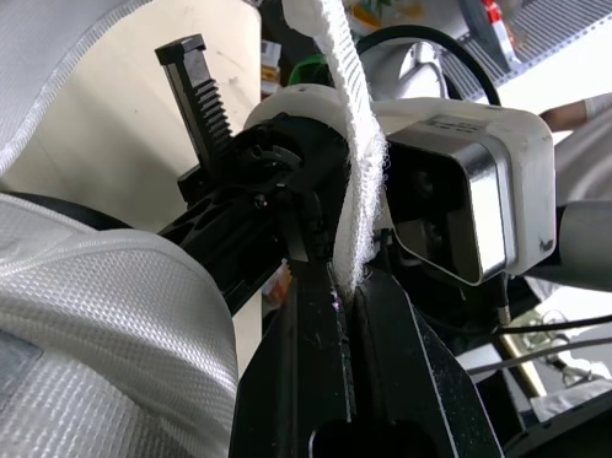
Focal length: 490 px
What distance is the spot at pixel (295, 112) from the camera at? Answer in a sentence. The spot at pixel (295, 112) lies at roughly 16.8 cm from the camera.
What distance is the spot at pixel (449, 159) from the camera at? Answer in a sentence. The spot at pixel (449, 159) lies at roughly 10.7 cm from the camera.
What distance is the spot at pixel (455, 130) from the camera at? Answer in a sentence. The spot at pixel (455, 130) lies at roughly 11.7 cm from the camera.
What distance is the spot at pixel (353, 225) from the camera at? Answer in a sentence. The spot at pixel (353, 225) lies at roughly 8.4 cm from the camera.
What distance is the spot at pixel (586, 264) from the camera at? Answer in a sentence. The spot at pixel (586, 264) lies at roughly 30.0 cm from the camera.
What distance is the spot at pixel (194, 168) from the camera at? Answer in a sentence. The spot at pixel (194, 168) lies at roughly 17.9 cm from the camera.
